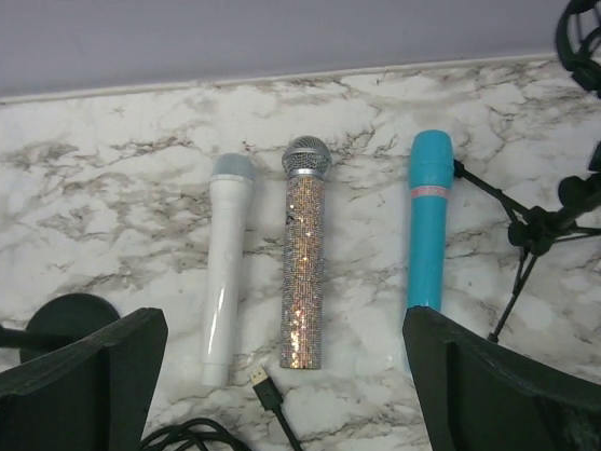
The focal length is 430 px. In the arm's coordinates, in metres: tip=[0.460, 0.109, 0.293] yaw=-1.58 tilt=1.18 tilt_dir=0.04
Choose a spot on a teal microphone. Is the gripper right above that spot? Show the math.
Teal microphone: pixel (432, 164)
Where the gripper would land: (328, 366)
Gap right in the picture ~ 0.108 m
Gap up in the picture ~ 0.185 m
Picture right, in the arm's axes = (cos(yaw), sin(yaw)) = (cos(-1.58), sin(-1.58)) = (-0.009, -1.000)
Picture up, in the arm's axes = (-sin(yaw), cos(yaw)) = (1.000, -0.009)
Move = gap right * picture right + gap up * picture up = 0.108 * (-0.009, -1.000) + 0.185 * (1.000, -0.009) = (0.184, -0.110) m
Target = tip + move = (0.460, 0.109) + (0.184, -0.110) = (0.644, -0.001) m
Length of the move = sqrt(0.184**2 + (-0.110)**2) = 0.214 m
Lined up (within 0.02 m)? 0.214 >= 0.02, so no
